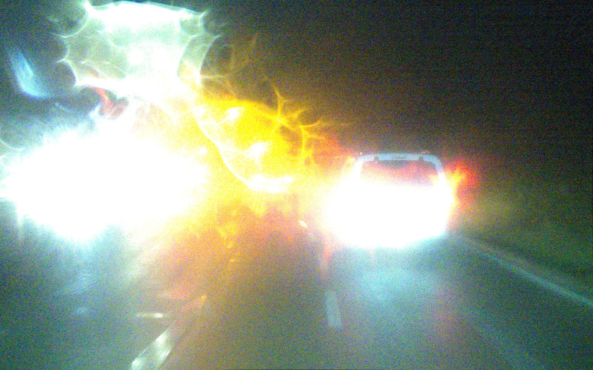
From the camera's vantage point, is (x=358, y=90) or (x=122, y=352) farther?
(x=358, y=90)

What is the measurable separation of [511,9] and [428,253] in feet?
77.9

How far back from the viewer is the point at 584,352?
9.01 meters

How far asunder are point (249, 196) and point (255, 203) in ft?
1.53

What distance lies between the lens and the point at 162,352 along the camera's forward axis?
896 centimetres

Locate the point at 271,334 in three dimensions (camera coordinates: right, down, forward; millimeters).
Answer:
(-216, 1413, 9808)

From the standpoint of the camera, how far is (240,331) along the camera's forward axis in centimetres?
1013

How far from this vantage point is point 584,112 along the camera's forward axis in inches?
1317

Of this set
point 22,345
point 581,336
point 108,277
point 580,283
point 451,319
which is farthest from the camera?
point 451,319

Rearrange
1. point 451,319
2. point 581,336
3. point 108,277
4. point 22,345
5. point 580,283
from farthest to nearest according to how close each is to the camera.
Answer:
point 451,319, point 108,277, point 580,283, point 581,336, point 22,345

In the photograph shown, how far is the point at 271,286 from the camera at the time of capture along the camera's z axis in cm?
1608

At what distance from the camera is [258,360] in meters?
8.55

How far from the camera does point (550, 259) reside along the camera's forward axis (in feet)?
60.5

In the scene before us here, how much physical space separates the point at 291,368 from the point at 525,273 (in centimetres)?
890

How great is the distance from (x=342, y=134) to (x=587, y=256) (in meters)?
4.94

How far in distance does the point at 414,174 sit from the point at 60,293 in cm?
594

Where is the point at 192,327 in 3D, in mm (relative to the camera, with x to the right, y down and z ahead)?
(-987, 1409, 10264)

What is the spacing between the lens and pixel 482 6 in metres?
38.1

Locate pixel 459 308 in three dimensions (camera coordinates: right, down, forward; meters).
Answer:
(2.52, 1.94, 16.19)

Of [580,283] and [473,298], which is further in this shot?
[473,298]

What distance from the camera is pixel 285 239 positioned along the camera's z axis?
16.2 meters

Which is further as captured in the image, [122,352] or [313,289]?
[313,289]

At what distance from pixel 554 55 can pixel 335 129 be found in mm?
19227
